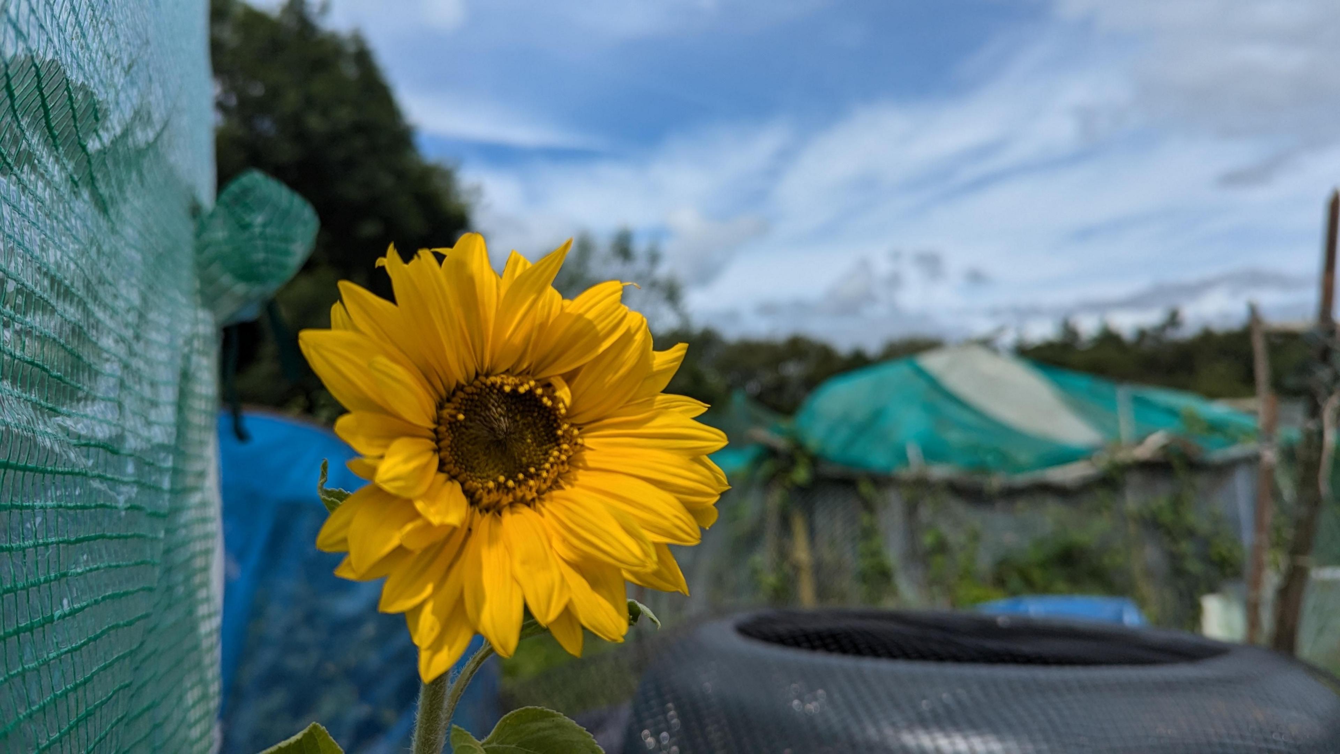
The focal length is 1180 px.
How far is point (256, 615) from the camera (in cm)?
204.7
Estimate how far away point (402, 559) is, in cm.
97.6
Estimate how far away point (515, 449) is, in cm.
102.3
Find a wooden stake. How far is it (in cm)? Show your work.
Location: (1263, 475)
Edges: (1255, 303), (1257, 642)
Size in pixels = sqrt((1257 - 1255)**2 + (642 - 303)**2) = 339 px
Real size ~ 101.3 cm
Distance = focal length * real size / size in pixels = 1180 * 101.3 / 339 = 352.6 cm
